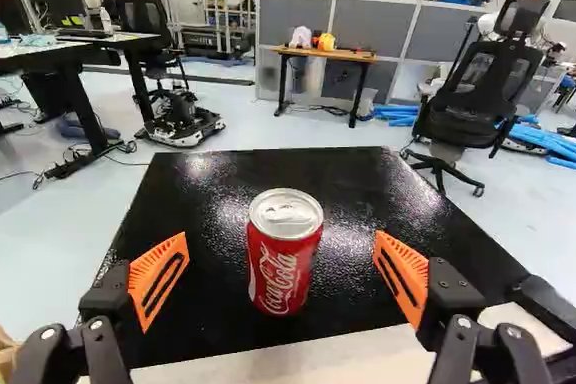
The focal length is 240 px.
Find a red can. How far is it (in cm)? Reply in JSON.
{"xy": [285, 216], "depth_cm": 17.1}
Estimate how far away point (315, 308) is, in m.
0.224
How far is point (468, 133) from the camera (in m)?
1.539
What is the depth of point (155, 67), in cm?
247.7
